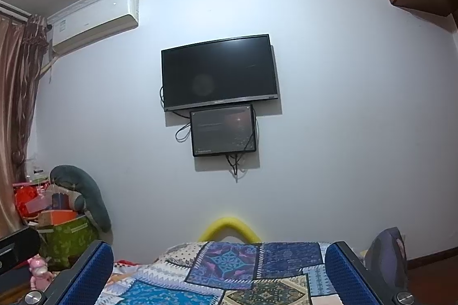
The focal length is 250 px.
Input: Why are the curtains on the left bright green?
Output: The curtains on the left are actually a brownish colour, not bright green.
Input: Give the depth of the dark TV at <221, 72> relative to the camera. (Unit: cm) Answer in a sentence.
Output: The depth is 150 centimeters.
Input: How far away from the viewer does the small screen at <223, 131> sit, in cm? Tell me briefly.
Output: Looks like 153 centimeters.
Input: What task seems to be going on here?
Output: None clear; possibly approaching the bed
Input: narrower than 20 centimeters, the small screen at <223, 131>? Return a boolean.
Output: False
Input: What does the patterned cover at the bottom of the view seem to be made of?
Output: It seems to be made of fabric.
